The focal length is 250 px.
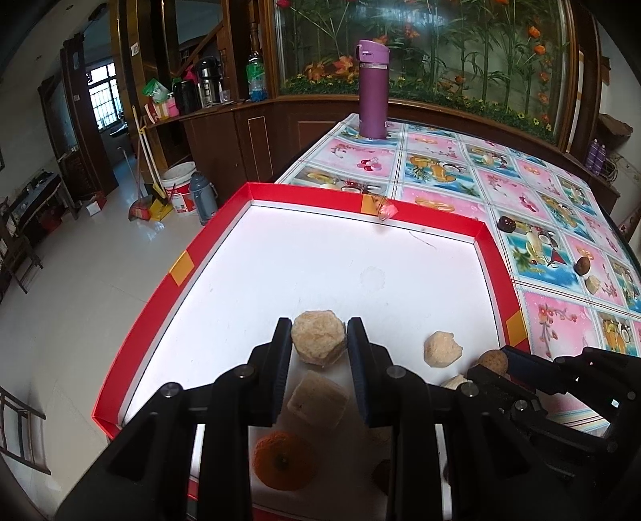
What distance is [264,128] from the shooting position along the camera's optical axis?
1271 mm

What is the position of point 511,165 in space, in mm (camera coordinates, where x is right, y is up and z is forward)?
(448, 227, 403)

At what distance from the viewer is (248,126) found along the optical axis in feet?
4.021

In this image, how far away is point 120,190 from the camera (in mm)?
2293

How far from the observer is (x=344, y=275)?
19.5 centimetres

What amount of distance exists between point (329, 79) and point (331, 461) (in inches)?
57.78

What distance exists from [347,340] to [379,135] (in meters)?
0.487

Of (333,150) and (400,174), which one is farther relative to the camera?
(333,150)

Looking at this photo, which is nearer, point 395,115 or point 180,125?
point 395,115

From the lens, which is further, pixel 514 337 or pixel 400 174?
pixel 400 174

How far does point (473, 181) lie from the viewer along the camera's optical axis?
1.103 feet

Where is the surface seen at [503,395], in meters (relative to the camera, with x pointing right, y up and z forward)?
(0.095, -0.067, 0.085)

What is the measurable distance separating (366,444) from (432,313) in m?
0.106

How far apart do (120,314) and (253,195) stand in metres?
1.324

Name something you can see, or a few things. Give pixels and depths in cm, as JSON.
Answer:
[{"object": "purple bottle", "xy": [373, 90], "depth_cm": 39.8}, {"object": "pale rough chunk", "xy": [319, 337], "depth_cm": 10.9}, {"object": "red-rimmed white tray", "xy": [224, 245], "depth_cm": 22.0}]

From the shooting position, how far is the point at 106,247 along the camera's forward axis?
146.4 centimetres

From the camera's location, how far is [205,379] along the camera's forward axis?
13.3 centimetres

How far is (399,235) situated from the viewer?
0.232 m
